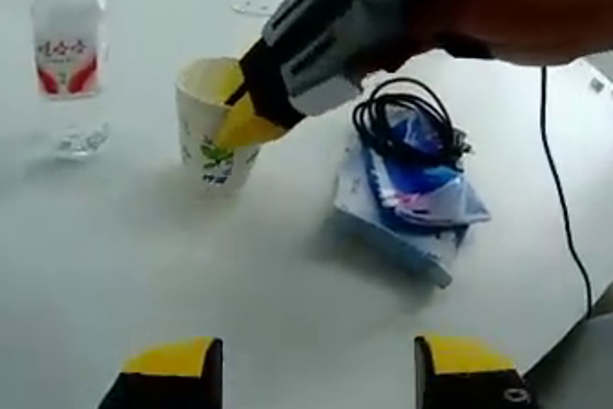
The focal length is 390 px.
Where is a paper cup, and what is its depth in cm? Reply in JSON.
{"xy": [221, 170], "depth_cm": 25.3}
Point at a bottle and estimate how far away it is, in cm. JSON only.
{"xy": [72, 2], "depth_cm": 18.0}
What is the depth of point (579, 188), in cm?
48.9
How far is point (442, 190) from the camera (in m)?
0.30
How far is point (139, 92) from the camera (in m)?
0.34
